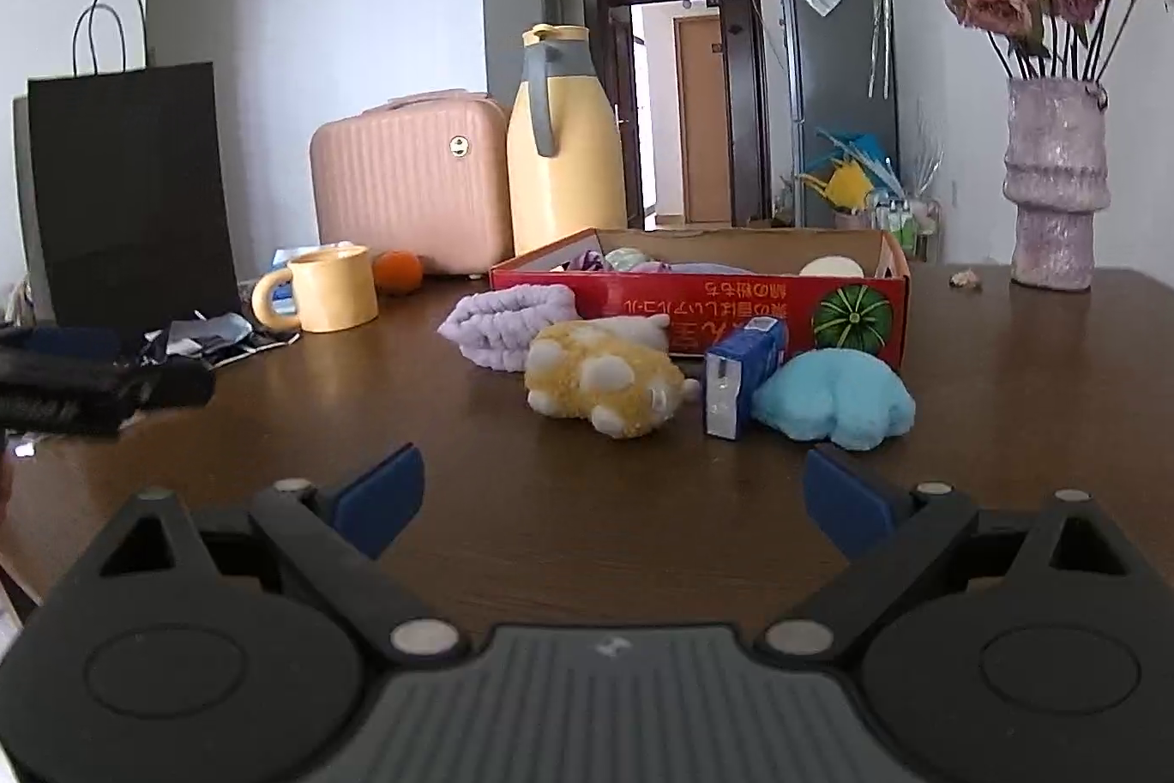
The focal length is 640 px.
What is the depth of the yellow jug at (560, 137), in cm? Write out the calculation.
True size ~ 13.0 cm
Edge pixels: (508, 141), (618, 133)
Size in pixels = sqrt((618 - 508)**2 + (141 - 133)**2) = 110 px
Depth = focal length * true size / size in pixels = 640 * 13.0 / 110 = 75.6 cm
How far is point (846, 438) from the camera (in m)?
0.320
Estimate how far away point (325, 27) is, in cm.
313.7
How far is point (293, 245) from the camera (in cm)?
354.2
